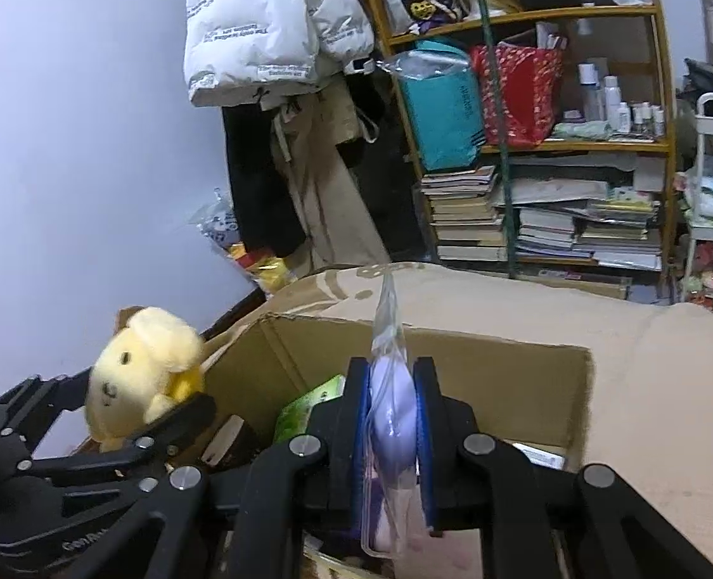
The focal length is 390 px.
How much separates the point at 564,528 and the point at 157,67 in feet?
4.391

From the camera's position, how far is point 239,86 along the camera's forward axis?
0.690 meters

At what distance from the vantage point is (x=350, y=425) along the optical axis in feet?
0.292

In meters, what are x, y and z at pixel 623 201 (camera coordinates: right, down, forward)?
(0.668, -0.216, 0.801)

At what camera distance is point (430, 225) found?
43.80 inches

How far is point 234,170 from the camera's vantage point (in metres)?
1.013

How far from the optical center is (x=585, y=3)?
593mm

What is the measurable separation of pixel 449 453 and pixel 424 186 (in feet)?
3.331

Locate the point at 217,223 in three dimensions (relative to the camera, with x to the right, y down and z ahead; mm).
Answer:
(-424, -193, 1122)

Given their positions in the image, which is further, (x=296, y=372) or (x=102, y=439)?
(x=296, y=372)

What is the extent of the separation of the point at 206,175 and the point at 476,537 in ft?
4.119

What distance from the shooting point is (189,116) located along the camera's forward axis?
107.7 cm

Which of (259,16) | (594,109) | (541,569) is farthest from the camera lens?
(594,109)

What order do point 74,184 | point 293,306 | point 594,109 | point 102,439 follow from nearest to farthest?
point 102,439 < point 293,306 < point 594,109 < point 74,184

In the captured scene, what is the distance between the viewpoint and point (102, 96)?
0.862 meters

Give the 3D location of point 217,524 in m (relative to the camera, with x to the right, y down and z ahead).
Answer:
(-0.029, 0.048, 0.066)

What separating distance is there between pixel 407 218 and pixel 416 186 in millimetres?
117

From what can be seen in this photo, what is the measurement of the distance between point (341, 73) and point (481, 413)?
986mm

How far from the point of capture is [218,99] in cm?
74.5

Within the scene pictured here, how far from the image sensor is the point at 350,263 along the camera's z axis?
48.18 inches

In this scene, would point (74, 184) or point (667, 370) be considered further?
point (74, 184)

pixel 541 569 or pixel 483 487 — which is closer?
pixel 541 569

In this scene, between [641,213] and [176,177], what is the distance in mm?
1329
